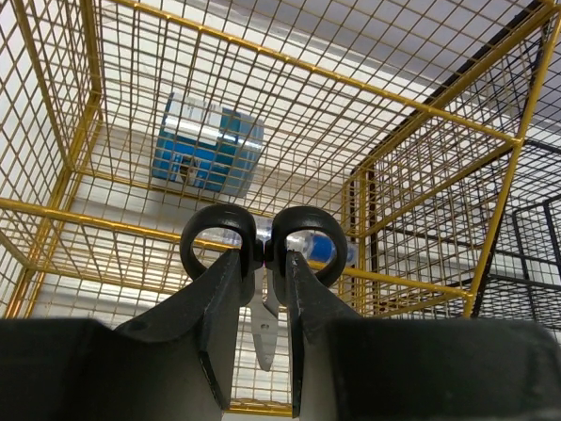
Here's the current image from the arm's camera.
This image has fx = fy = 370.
Q1. Which one is closer up, the spot at pixel column 510, row 234 or the spot at pixel column 200, row 401?
A. the spot at pixel column 510, row 234 B. the spot at pixel column 200, row 401
A1. B

Q2. Need to know how much deeper the spot at pixel column 220, row 82 is than the spot at pixel column 460, row 86.
A. 50.4 cm B. 25.2 cm C. 12.6 cm D. 100.8 cm
A2. C

Q3. Estimate the distance that separates the spot at pixel column 510, row 234 and the spot at pixel column 523, row 31.
A. 50.3 cm B. 31.3 cm
A3. B

Q4. Camera-to-spot at pixel column 201, row 375 range?
A. 3.8 cm B. 7.9 cm C. 2.6 cm D. 5.4 cm
A4. B

Q5. depth from camera for the spot at pixel column 523, row 31
A. 48.5 cm B. 10.1 cm C. 22.2 cm D. 106.2 cm
A5. C

Q6. distance from camera to the spot at pixel column 372, row 269?
A. 15.3 cm B. 33.6 cm C. 7.0 cm D. 3.2 cm
A6. B

Q7. what's the real distance the spot at pixel column 220, row 82 to the spot at pixel column 460, row 86
A. 14.2 cm B. 23.4 cm
A7. B

